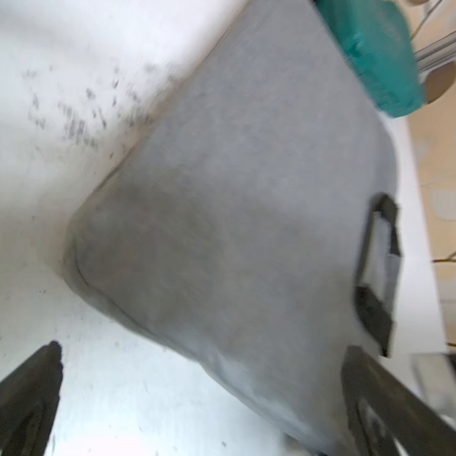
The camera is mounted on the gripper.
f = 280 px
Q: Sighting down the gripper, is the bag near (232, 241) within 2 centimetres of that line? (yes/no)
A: No.
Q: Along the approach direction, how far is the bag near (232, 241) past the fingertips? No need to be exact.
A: 10 centimetres.
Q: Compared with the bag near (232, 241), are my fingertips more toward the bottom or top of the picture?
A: Bottom.
